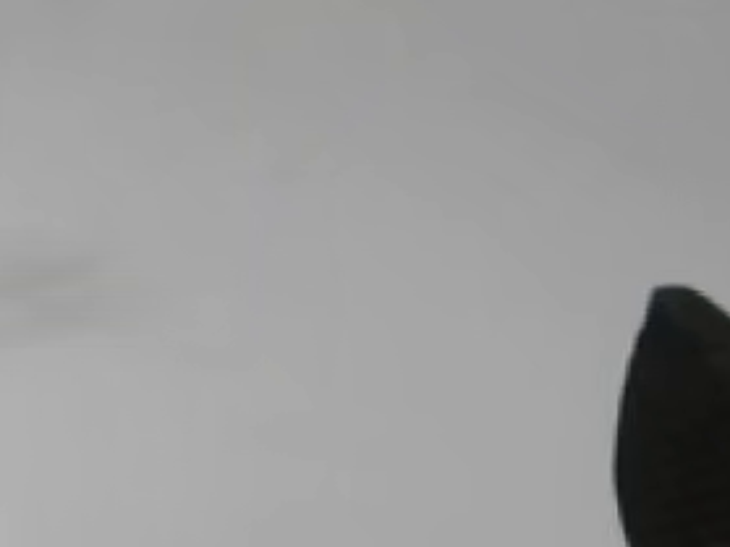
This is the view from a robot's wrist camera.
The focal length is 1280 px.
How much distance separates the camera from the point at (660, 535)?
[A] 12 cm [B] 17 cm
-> [A]
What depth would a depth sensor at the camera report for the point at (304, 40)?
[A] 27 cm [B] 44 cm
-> [B]
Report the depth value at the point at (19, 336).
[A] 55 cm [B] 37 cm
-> [B]
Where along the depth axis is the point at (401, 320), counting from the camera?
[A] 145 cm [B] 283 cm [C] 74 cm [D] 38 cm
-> [D]
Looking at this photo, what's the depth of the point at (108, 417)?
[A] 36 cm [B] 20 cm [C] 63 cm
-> [A]
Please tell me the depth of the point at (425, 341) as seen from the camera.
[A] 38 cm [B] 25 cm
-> [A]
